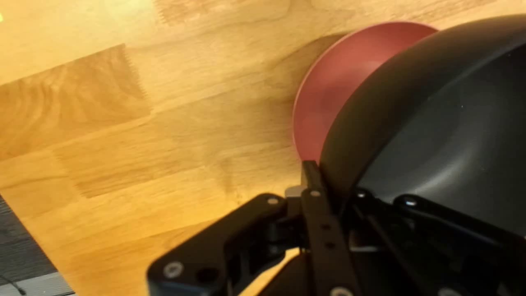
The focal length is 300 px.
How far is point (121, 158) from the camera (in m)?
0.361
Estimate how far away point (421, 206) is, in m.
0.116
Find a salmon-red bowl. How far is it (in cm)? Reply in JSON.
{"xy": [329, 89], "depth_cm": 32.5}
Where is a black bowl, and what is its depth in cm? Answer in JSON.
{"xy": [456, 139], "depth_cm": 19.9}
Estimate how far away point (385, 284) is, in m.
0.082
